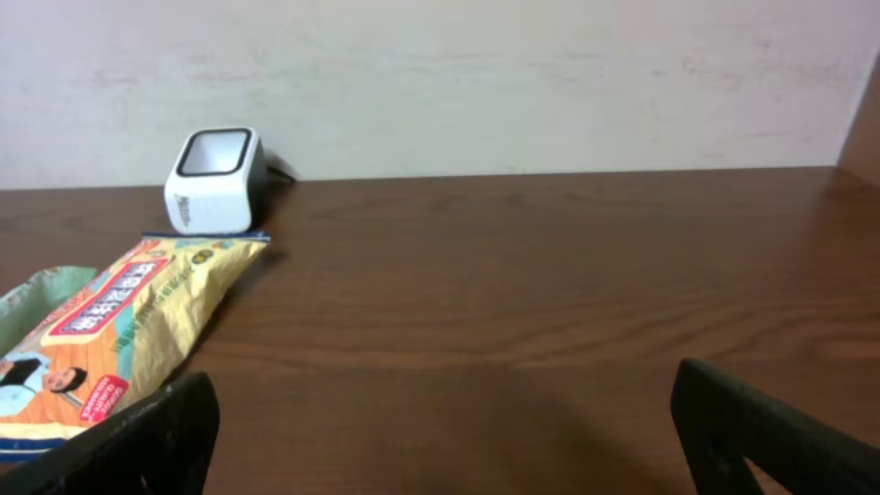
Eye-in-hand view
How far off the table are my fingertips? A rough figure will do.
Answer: The drop is 6 inches.
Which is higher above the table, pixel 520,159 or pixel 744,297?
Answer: It's pixel 520,159.
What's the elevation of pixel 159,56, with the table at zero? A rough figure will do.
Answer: Its height is 7 inches.
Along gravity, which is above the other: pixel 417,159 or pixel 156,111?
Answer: It's pixel 156,111.
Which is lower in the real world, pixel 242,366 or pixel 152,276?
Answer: Pixel 242,366 is lower.
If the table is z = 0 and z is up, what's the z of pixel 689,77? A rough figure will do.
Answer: Its height is 5 inches.
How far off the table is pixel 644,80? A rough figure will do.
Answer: Its height is 5 inches.
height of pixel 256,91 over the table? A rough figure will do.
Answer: Its height is 5 inches.
